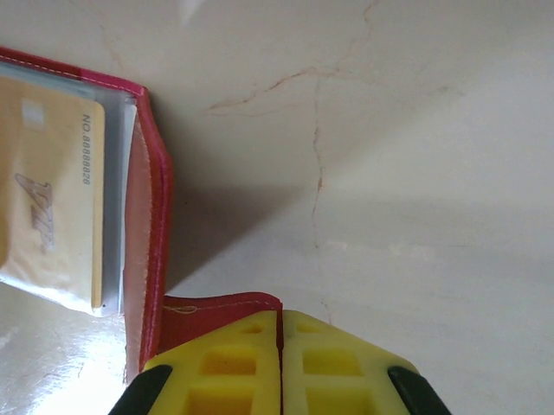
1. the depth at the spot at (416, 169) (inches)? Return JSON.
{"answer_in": 4.0}
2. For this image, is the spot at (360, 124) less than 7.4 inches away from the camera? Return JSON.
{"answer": true}
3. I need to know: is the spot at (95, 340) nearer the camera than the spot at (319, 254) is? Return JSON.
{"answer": false}
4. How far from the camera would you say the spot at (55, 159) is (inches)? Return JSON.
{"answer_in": 4.7}
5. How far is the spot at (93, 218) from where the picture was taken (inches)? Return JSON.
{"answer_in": 4.9}
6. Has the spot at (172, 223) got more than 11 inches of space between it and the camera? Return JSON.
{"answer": false}
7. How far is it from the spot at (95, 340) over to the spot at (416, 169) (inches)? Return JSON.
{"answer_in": 6.7}
